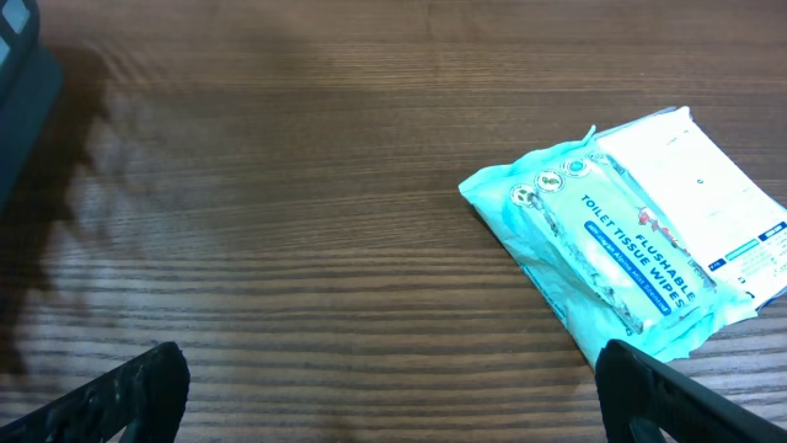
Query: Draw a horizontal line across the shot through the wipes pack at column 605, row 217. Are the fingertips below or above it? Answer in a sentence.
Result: In the shot, the fingertips are below the wipes pack at column 605, row 217.
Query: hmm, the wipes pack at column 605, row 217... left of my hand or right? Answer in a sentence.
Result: With respect to the fingers, the wipes pack at column 605, row 217 is located on the right.
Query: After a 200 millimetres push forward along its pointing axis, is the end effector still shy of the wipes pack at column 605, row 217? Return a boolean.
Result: false
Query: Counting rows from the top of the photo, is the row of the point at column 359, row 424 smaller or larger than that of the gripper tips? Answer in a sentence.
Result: The row number is larger for the point at column 359, row 424.
